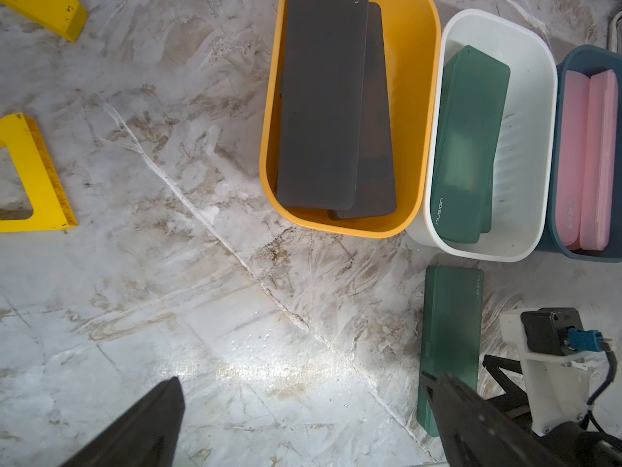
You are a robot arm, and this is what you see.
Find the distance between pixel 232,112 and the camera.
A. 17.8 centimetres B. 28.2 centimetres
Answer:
B. 28.2 centimetres
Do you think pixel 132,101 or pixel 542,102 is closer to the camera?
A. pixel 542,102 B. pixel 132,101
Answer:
B. pixel 132,101
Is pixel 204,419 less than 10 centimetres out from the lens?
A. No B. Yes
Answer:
A. No
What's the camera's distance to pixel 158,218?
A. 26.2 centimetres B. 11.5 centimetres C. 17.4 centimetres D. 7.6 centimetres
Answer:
A. 26.2 centimetres
